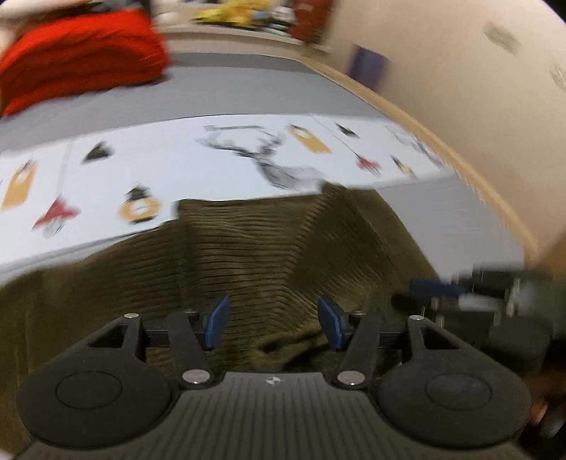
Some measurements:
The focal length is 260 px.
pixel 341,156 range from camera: 551 millimeters
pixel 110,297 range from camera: 176 millimeters
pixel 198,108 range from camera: 572 millimeters
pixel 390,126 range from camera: 814 millimeters
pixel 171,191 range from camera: 363 millimeters
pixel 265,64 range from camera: 1040 millimeters
